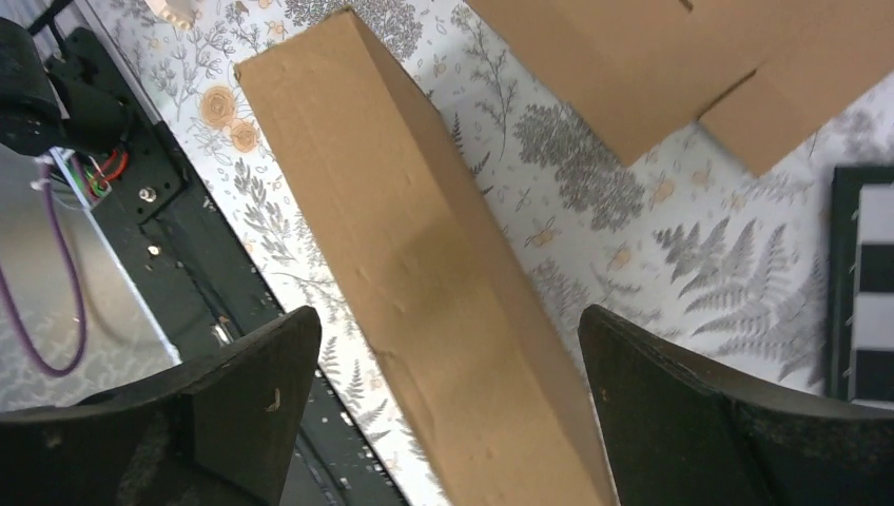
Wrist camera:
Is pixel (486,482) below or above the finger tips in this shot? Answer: In the shot, pixel (486,482) is below the finger tips.
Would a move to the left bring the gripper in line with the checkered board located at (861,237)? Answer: No
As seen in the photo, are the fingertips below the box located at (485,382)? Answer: No.
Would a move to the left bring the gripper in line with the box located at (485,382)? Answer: No
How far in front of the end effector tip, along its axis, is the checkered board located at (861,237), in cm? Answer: Roughly 12.0 cm ahead of the tips.
